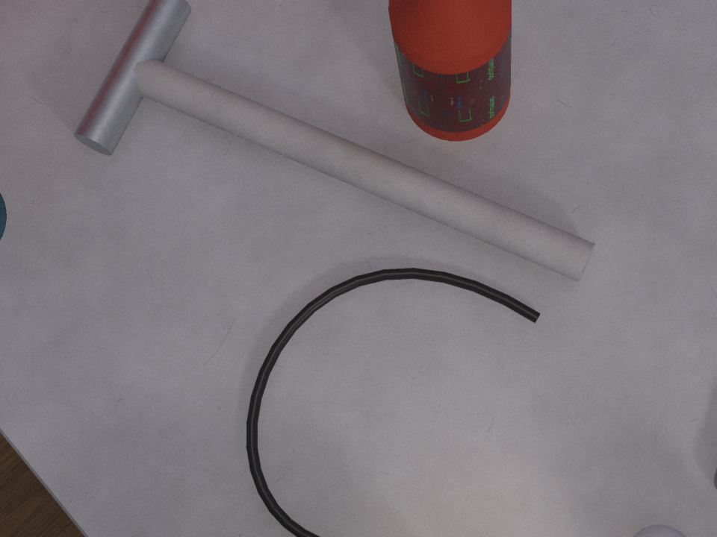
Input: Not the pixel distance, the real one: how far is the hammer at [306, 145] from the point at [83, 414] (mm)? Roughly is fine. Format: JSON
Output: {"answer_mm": 212}
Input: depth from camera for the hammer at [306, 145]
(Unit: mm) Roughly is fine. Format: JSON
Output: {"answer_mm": 793}
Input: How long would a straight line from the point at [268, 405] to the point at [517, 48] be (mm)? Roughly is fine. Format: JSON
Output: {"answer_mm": 275}
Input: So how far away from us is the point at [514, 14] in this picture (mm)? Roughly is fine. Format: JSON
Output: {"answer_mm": 830}
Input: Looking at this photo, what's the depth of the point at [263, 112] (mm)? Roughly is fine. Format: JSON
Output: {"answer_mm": 802}
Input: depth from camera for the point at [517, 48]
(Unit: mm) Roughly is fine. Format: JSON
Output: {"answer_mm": 823}
